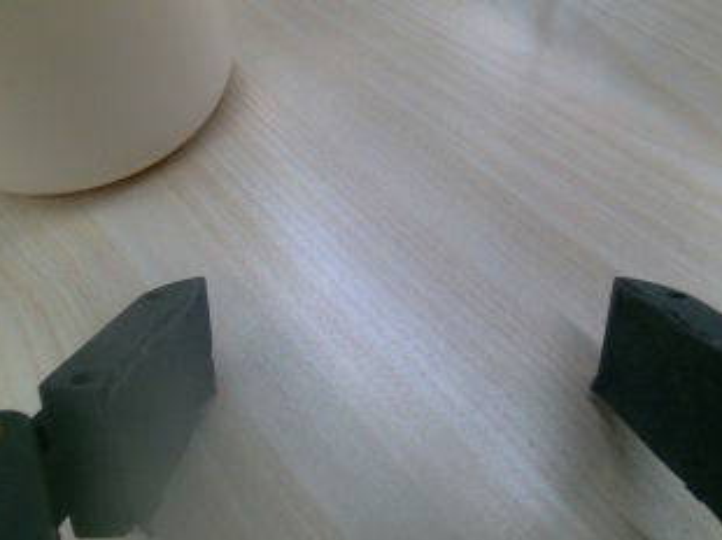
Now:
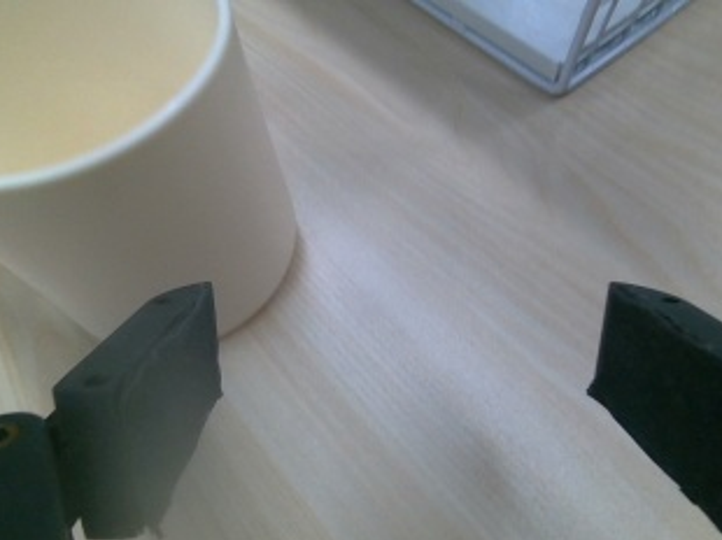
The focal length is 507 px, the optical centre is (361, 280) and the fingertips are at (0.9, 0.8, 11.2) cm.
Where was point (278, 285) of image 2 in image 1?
[202, 124]
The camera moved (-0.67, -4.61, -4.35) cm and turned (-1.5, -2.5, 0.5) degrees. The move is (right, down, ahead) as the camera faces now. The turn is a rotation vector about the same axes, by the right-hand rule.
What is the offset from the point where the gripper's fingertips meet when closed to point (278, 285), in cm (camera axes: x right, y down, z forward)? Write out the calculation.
Match in image 1: (202, 124)
Lens distortion: small
Without the rotation = (202, 124) rotated by (1.5, 2.5, -0.5) degrees = (223, 113)
Shift in y = 113 - 285 = -172 px
Pixels from centre = 113 - 280 = -167 px
Depth = (focal length × move down - pixels from centre × move ahead) / shift = (507 × (-4.61) - (-167) × (-4.35)) / (-172) = (-2337.27 - 726.45) / (-172) = -3063.72 / (-172) = 17.8 cm
Right of the camera = (x - centre x) × depth / focal length = (278 - 361) × 17.8 / 507 = -2.9 cm
Down from the camera = (y - centre y) × depth / focal length = (285 - 280) × 17.8 / 507 = 0.2 cm
From the fingertips = (right, down, depth) - fingertips = (-2.9, 0.2, 17.8) - (0.9, 0.8, 11.2) = (-3.8, -0.6, 6.6) cm
Between the fingers? no
